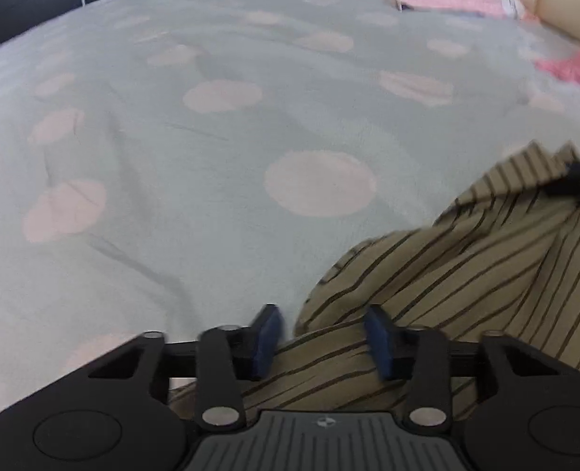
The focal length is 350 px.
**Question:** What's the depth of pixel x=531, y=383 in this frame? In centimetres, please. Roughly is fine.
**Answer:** It's 6 centimetres away.

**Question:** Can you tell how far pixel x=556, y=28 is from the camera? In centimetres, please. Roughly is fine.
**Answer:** Close to 61 centimetres.

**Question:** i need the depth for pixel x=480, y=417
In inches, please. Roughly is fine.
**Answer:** 2 inches from the camera.

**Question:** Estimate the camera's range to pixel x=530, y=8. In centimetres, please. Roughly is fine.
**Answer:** Looks like 64 centimetres.

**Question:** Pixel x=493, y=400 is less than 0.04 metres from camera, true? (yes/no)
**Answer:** no

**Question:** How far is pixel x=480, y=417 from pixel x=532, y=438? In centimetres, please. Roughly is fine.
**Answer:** Approximately 1 centimetre.

